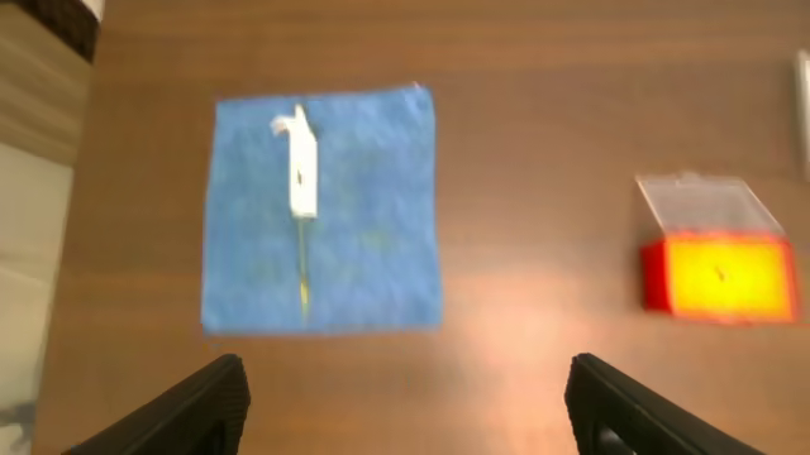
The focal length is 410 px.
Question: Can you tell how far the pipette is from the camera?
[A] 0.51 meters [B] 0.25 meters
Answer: [A]

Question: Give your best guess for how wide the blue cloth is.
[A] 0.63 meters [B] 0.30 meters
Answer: [B]

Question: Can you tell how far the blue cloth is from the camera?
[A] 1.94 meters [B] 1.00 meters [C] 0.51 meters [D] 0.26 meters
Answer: [C]

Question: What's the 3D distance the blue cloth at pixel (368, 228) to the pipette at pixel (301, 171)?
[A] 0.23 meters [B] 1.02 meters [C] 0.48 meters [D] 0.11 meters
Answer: [D]

